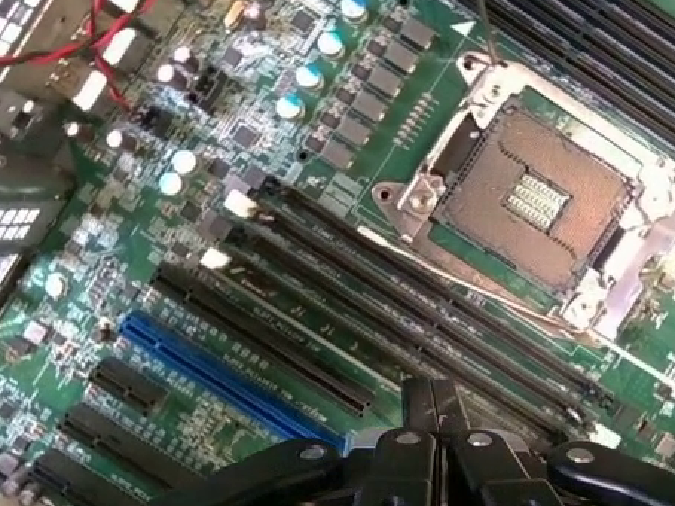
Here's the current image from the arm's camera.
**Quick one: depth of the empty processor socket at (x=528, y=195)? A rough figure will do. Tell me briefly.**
It's roughly 21 cm from the lens.

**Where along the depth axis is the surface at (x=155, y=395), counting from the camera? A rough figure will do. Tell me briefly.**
21 cm.

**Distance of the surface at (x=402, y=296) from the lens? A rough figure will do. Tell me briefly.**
It's 21 cm away.

